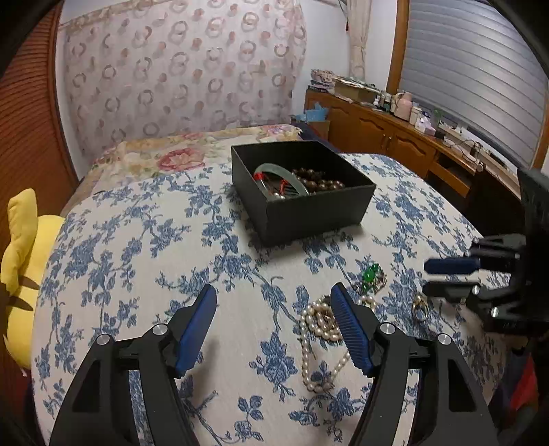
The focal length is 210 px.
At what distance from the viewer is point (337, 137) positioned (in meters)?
1.723

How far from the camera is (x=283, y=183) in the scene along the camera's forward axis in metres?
0.275

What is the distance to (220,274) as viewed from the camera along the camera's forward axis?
0.179m

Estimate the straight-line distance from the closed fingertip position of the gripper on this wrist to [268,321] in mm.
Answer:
39

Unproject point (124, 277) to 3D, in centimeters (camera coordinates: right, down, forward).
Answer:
(-14.3, 4.2, 16.2)

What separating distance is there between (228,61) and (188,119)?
670mm

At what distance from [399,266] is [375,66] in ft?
7.295

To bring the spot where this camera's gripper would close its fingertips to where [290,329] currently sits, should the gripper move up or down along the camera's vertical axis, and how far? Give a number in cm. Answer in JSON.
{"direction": "down", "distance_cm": 3.8}

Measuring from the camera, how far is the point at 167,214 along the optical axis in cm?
23.1

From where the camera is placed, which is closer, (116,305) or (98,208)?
(116,305)

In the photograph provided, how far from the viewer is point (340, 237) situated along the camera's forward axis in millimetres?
224

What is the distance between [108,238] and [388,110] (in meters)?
2.017

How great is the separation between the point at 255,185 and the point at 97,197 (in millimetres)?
275

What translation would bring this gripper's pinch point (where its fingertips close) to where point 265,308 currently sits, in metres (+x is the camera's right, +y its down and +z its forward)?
(-0.007, 0.024, 0.030)

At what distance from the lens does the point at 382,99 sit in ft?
4.653

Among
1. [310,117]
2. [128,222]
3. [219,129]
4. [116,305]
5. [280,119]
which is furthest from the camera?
[280,119]

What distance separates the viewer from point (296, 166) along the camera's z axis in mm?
297

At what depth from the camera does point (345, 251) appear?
8.30 inches

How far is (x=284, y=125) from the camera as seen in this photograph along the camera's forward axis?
53.58 inches

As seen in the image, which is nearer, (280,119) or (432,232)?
(432,232)

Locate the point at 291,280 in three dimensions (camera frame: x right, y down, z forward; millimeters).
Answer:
(15, 41, 181)

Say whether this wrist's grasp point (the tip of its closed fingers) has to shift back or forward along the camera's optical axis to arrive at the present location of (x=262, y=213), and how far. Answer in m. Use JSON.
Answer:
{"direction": "forward", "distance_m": 0.055}

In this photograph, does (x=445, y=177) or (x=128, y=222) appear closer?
(x=128, y=222)

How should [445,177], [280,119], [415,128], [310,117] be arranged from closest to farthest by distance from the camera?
[445,177] → [415,128] → [310,117] → [280,119]

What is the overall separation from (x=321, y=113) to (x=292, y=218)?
1.916 metres

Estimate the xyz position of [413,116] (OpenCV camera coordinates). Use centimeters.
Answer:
(106.5, -89.3, 116.9)

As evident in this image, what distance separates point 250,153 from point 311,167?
0.325 feet
